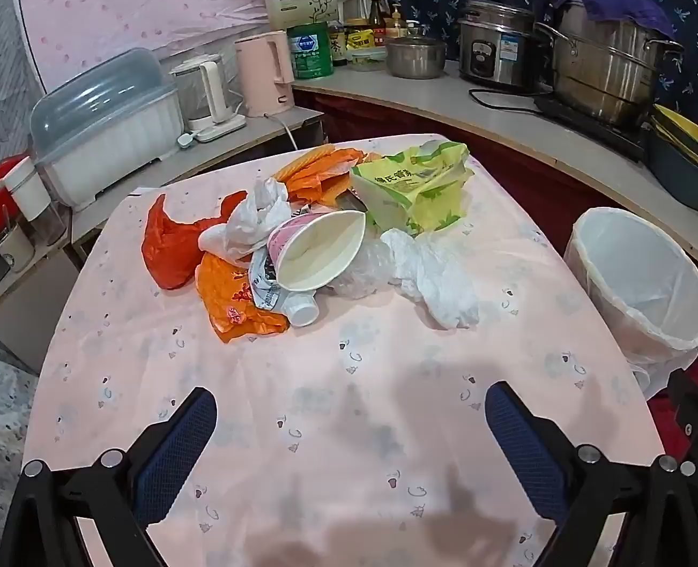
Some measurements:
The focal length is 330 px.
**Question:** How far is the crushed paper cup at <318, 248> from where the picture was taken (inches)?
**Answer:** 10.1 in

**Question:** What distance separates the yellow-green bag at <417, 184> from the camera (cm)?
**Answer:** 31.5 cm

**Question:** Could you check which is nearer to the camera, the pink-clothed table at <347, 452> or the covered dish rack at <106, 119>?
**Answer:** the pink-clothed table

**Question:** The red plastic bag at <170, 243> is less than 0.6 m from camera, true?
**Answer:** yes

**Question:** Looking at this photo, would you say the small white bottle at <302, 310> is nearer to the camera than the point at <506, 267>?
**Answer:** yes

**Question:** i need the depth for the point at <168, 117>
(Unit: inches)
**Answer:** 25.0 in

